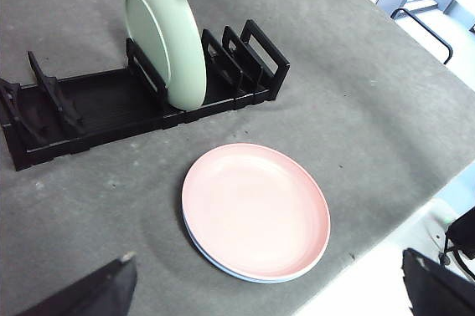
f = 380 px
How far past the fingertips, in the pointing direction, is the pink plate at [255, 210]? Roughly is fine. 14 in.
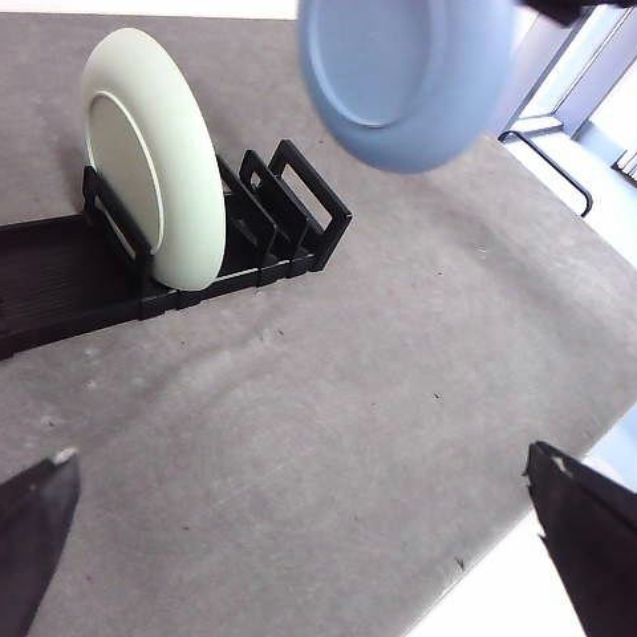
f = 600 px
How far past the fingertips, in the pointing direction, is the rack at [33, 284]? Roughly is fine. 14 in.
